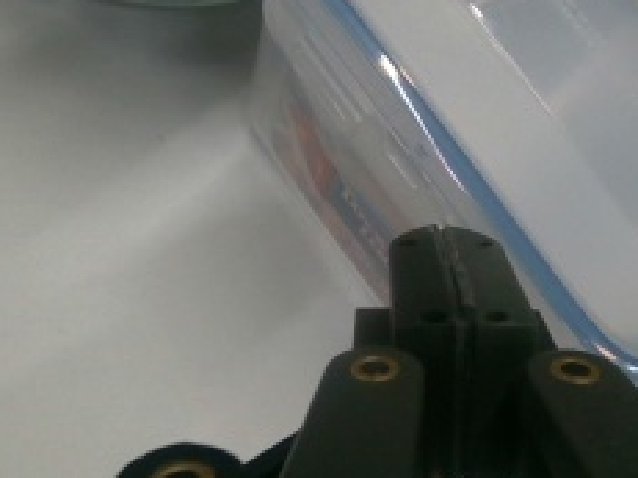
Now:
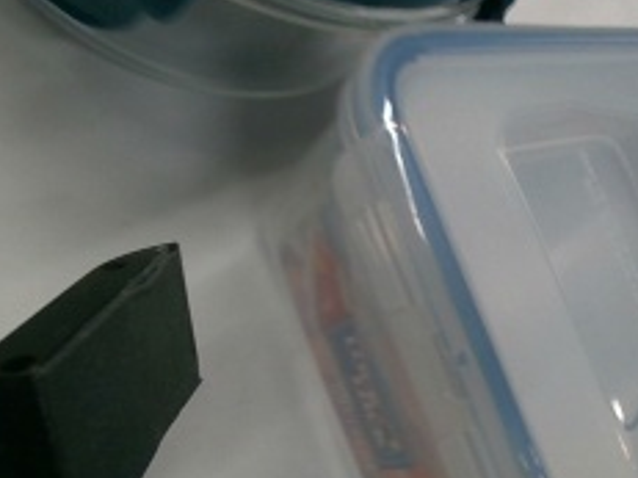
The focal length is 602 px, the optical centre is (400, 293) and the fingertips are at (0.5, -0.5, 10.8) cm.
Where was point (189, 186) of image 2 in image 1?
[183, 100]
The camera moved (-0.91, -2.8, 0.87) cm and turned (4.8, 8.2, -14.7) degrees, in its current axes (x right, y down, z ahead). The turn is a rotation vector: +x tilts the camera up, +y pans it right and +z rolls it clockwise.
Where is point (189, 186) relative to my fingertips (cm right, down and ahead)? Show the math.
Match in image 1: (183, 100)
Lens distortion: small
Without the rotation = (183, 100) rotated by (-4.8, -8.2, 14.7) degrees = (141, 84)
Shift in y = 84 - 186 = -102 px
Pixels from centre = 84 - 293 = -209 px
Depth = (focal length · move down - pixels from centre · move ahead) / shift = (602 · (-2.8) - (-209) · 0.87) / (-102) = (-1685.6 - (-181.83)) / (-102) = -1503.77 / (-102) = 14.7 cm
Right of the camera = (x - centre x) · depth / focal length = (189 - 400) · 14.7 / 602 = -5.2 cm
Down from the camera = (y - centre y) · depth / focal length = (186 - 293) · 14.7 / 602 = -2.6 cm
From the fingertips = (right, down, depth) - fingertips = (-5.2, -2.6, 14.7) - (0.5, -0.5, 10.8) = (-5.7, -2.1, 3.9) cm
Would closing now pinch that exact spot? no
